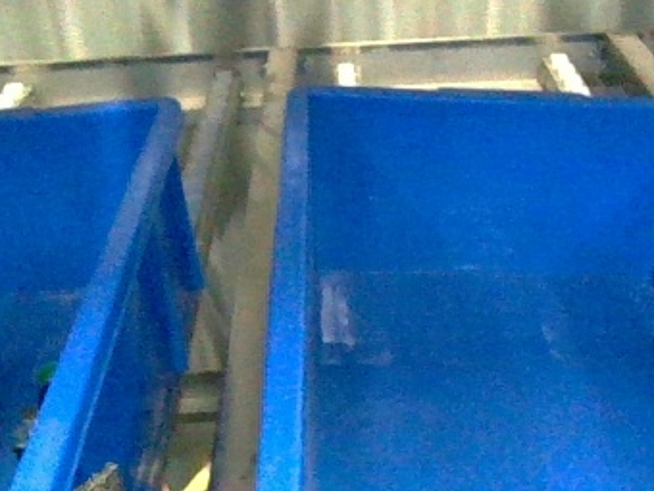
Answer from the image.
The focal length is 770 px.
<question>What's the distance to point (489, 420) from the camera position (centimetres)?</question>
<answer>55.0 cm</answer>
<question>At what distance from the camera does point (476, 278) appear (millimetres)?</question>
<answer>700 mm</answer>
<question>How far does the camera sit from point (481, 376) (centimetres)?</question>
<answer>59.1 cm</answer>
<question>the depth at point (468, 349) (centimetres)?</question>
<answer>62.0 cm</answer>
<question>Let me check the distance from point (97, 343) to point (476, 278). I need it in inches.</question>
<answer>16.1 in</answer>
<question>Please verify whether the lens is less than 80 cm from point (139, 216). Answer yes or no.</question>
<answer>Yes</answer>
